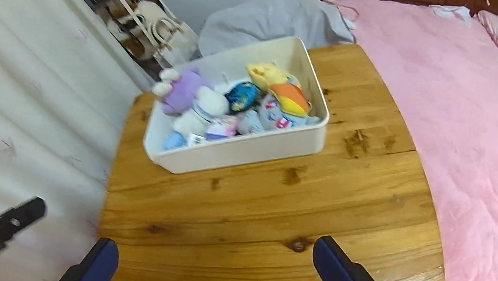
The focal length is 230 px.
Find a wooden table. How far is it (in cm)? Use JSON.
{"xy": [270, 207], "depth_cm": 34.7}
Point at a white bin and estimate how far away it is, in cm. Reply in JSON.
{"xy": [243, 152], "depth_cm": 36.2}
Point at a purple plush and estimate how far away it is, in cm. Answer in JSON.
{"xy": [181, 93], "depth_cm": 44.7}
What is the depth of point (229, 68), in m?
0.484
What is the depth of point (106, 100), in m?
0.700
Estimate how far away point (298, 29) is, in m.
0.635
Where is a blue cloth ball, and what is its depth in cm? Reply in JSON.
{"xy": [242, 95], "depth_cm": 42.6}
